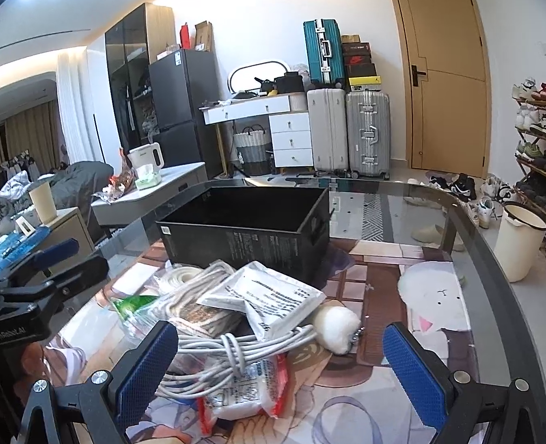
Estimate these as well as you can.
> From this vantage point, how far off is the green packet at (131, 303)?
Options: 19 centimeters | 13 centimeters
19 centimeters
> Depth of the spot at (352, 133) from the viewer?
Options: 100 centimeters | 54 centimeters | 184 centimeters
184 centimeters
> Say whether the red-edged packet at (244, 393) sits closer to the lens than the spot at (294, 81) does.
Options: No | Yes
Yes
> Along the viewing direction, how far away is the white printed pouch at (269, 295)?
Options: 19 centimeters | 37 centimeters
19 centimeters
> From where the camera sits, does the spot at (426, 401) lie nearer than the white fluffy ball at (336, 328)?
Options: No | Yes
Yes
> Pick the nearer of the spot at (301, 141) and the spot at (452, 391).
Options: the spot at (301, 141) | the spot at (452, 391)
the spot at (452, 391)
